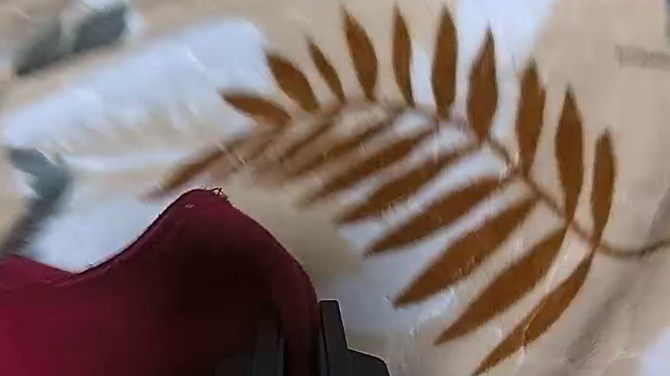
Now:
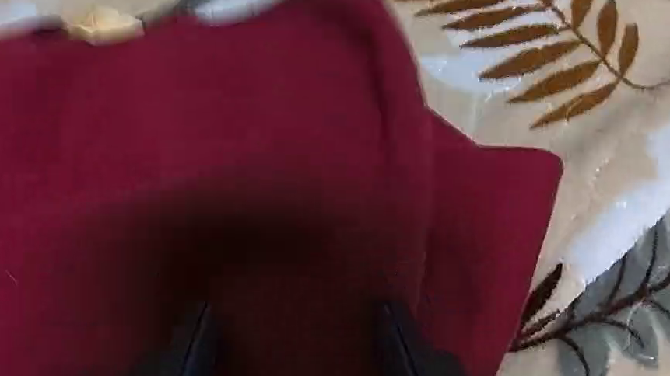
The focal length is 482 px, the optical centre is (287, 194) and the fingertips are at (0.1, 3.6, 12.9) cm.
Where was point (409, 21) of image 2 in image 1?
[292, 221]
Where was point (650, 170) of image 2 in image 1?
out of view
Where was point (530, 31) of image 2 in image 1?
[462, 198]
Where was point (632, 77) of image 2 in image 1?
[612, 236]
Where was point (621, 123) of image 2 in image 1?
[601, 342]
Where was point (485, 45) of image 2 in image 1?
[399, 243]
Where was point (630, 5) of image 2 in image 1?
[596, 96]
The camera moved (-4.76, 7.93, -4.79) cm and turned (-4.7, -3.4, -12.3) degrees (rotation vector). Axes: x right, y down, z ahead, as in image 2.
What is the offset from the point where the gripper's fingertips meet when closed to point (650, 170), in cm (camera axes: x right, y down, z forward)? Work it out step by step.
Match in image 1: out of view, so can't triangulate
Depth ≈ 13.8 cm
Right of the camera ≈ 13.2 cm
Down from the camera ≈ -0.9 cm
From the fingertips = (right, down, depth) - fingertips = (13.2, -0.9, 13.8) - (0.1, 3.6, 12.9) = (13.1, -4.5, 0.9) cm
Would closing now pinch that exact spot? no
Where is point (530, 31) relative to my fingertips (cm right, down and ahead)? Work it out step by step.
Match in image 1: (462, 198)
Lens distortion: too large to triangulate
Depth ≈ 19.8 cm
Right of the camera ≈ 11.5 cm
Down from the camera ≈ -7.7 cm
From the fingertips = (right, down, depth) - fingertips = (11.5, -7.7, 19.8) - (0.1, 3.6, 12.9) = (11.4, -11.3, 6.9) cm
Would closing now pinch that exact spot? no
